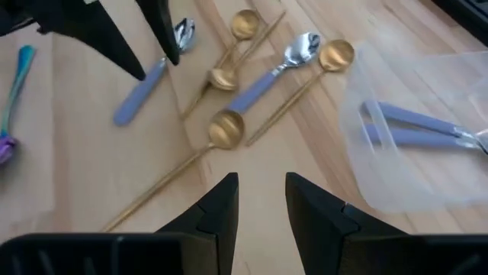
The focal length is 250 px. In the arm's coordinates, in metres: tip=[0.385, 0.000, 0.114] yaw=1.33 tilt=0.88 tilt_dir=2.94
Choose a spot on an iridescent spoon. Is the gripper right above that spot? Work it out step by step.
Iridescent spoon: at (27, 50)
Going straight down, the gripper lands at: (260, 229)
Offset right in the image ≈ -0.295 m
Offset up in the image ≈ 0.218 m
Image right, in the arm's axes = (cos(yaw), sin(yaw)) = (cos(1.33), sin(1.33)) = (0.238, 0.971)
Image up, in the arm's axes = (-sin(yaw), cos(yaw)) = (-0.971, 0.238)
Move = offset right × image right + offset up × image up = -0.295 × (0.238, 0.971) + 0.218 × (-0.971, 0.238) = (-0.282, -0.235) m
Goal = tip + move = (0.385, 0.000) + (-0.282, -0.235) = (0.103, -0.235) m
Distance to move = √((-0.282)² + (-0.235)²) = 0.367 m
Lined up (within 0.02 m)? 0.367 ≥ 0.02, so no
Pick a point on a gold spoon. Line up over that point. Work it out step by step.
Gold spoon: at (336, 54)
Going straight down, the gripper lands at: (260, 229)
Offset right in the image ≈ 0.095 m
Offset up in the image ≈ 0.191 m
Image right, in the arm's axes = (cos(yaw), sin(yaw)) = (cos(1.33), sin(1.33)) = (0.238, 0.971)
Image up, in the arm's axes = (-sin(yaw), cos(yaw)) = (-0.971, 0.238)
Move = offset right × image right + offset up × image up = 0.095 × (0.238, 0.971) + 0.191 × (-0.971, 0.238) = (-0.163, 0.138) m
Goal = tip + move = (0.385, 0.000) + (-0.163, 0.138) = (0.222, 0.138) m
Distance to move = √((-0.163)² + 0.138²) = 0.214 m
Lined up to begin with (within 0.02 m)? 0.214 ≥ 0.02, so no
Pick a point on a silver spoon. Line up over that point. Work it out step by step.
Silver spoon: at (126, 111)
Going straight down, the gripper lands at: (260, 229)
Offset right in the image ≈ -0.143 m
Offset up in the image ≈ 0.120 m
Image right, in the arm's axes = (cos(yaw), sin(yaw)) = (cos(1.33), sin(1.33)) = (0.238, 0.971)
Image up, in the arm's axes = (-sin(yaw), cos(yaw)) = (-0.971, 0.238)
Move = offset right × image right + offset up × image up = -0.143 × (0.238, 0.971) + 0.120 × (-0.971, 0.238) = (-0.151, -0.110) m
Goal = tip + move = (0.385, 0.000) + (-0.151, -0.110) = (0.234, -0.110) m
Distance to move = √((-0.151)² + (-0.110)²) = 0.187 m
Lined up to begin with (within 0.02 m)? 0.187 ≥ 0.02, so no
